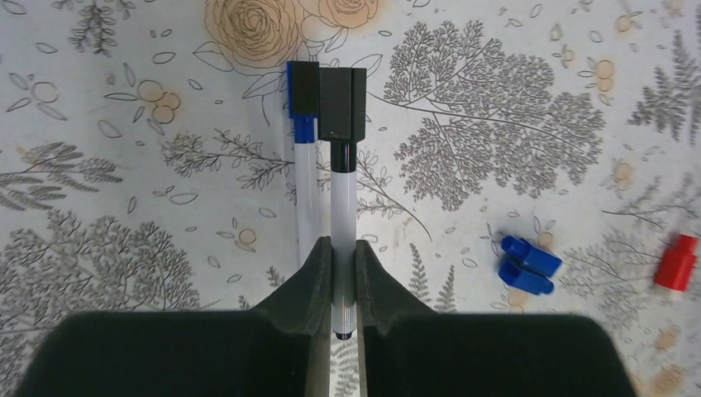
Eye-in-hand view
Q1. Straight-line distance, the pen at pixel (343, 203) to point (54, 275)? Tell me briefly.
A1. They're about 12.9 cm apart.

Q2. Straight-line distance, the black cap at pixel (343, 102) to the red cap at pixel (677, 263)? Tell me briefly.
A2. They're about 24.1 cm apart.

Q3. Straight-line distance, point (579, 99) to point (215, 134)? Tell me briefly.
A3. They're about 18.4 cm apart.

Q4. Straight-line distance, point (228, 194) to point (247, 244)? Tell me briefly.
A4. They're about 2.5 cm apart.

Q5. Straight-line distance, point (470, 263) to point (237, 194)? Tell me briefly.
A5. They're about 12.7 cm apart.

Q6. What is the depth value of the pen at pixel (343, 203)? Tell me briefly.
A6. Approximately 12.3 cm.

